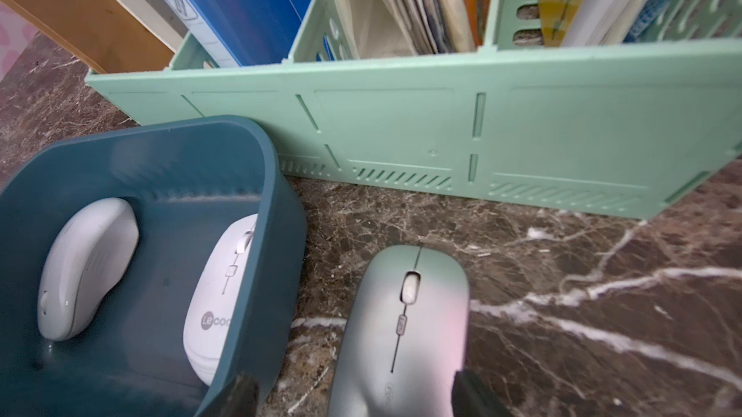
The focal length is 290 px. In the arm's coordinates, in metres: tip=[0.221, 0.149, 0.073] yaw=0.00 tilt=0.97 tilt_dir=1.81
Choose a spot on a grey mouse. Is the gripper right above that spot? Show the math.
Grey mouse: pixel (401, 345)
Going straight down, the gripper lands at: (379, 388)
Gap right in the image ≈ 0.011 m
Gap up in the image ≈ 0.017 m
Image right, in the arm's axes = (cos(yaw), sin(yaw)) = (cos(0.00), sin(0.00)) = (1.000, 0.000)
Image up, in the arm's axes = (-sin(yaw), cos(yaw)) = (0.000, 1.000)
Move = gap right * image right + gap up * image up = 0.011 * (1.000, 0.000) + 0.017 * (0.000, 1.000) = (0.011, 0.017) m
Goal = tip + move = (0.221, 0.149) + (0.011, 0.017) = (0.232, 0.166) m
Distance to move = sqrt(0.011^2 + 0.017^2) = 0.02025 m
Lined up (within 0.02 m)? 0.02025 >= 0.02, so no
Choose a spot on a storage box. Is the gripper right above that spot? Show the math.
Storage box: pixel (74, 403)
Going straight down, the gripper lands at: (379, 388)
Gap right in the image ≈ -0.188 m
Gap up in the image ≈ -0.011 m
Image right, in the arm's axes = (cos(yaw), sin(yaw)) = (cos(0.00), sin(0.00)) = (1.000, 0.000)
Image up, in the arm's axes = (-sin(yaw), cos(yaw)) = (0.000, 1.000)
Move = gap right * image right + gap up * image up = -0.188 * (1.000, 0.000) + (-0.011) * (0.000, 1.000) = (-0.188, -0.011) m
Goal = tip + move = (0.221, 0.149) + (-0.188, -0.011) = (0.033, 0.138) m
Distance to move = sqrt((-0.188)^2 + (-0.011)^2) = 0.188 m
Lined up (within 0.02 m)? 0.188 >= 0.02, so no
